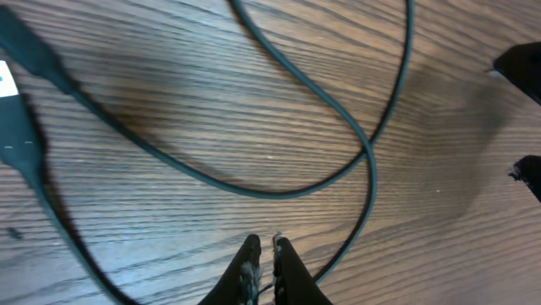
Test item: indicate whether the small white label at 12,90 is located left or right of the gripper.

left

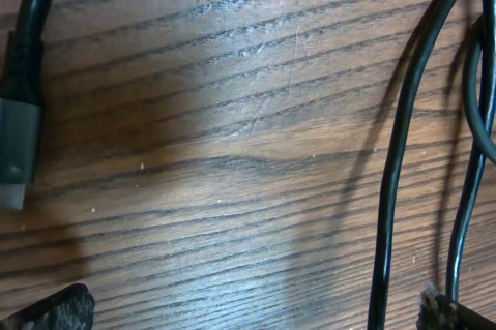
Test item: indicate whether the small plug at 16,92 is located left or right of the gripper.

left

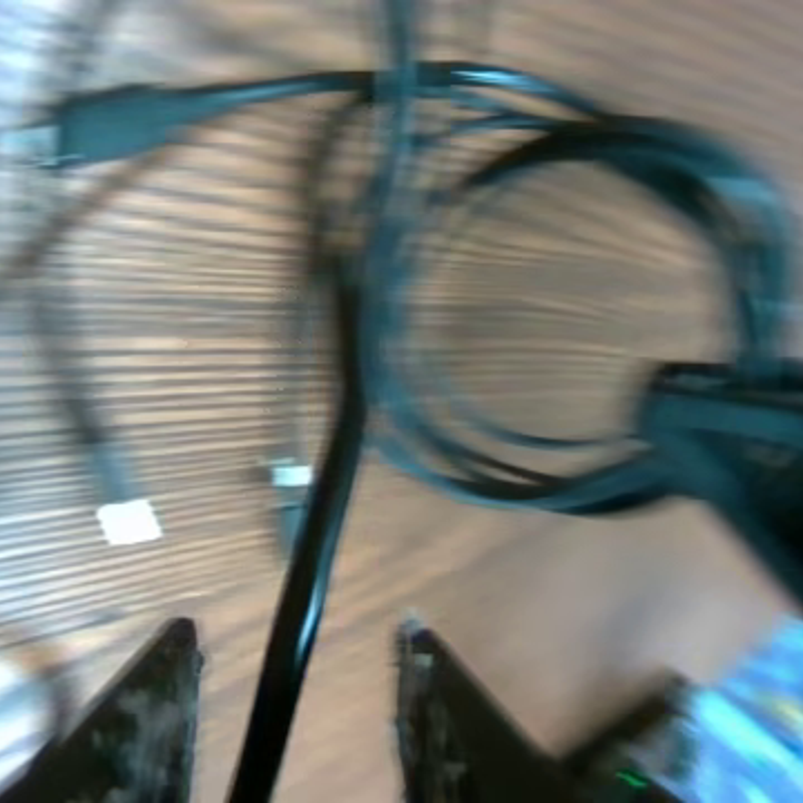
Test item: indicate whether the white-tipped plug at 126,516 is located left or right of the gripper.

left

